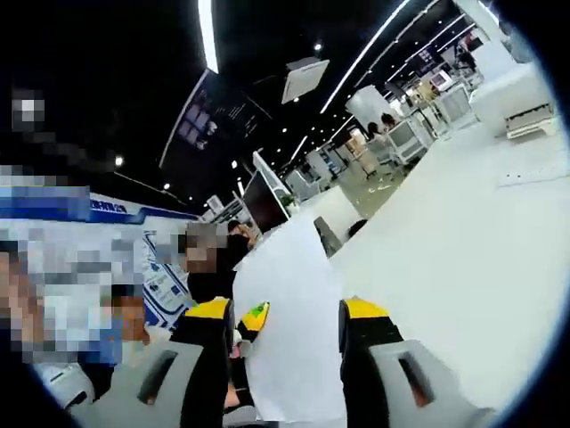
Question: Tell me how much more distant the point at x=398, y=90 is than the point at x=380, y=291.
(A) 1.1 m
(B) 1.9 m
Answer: (B) 1.9 m

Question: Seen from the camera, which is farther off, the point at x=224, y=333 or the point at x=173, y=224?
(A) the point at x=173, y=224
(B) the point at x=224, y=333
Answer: (A) the point at x=173, y=224

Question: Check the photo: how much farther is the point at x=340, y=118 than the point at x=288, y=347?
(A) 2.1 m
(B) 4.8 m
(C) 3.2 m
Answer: (B) 4.8 m

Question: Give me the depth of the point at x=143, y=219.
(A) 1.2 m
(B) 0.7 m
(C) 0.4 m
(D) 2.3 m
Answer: (D) 2.3 m

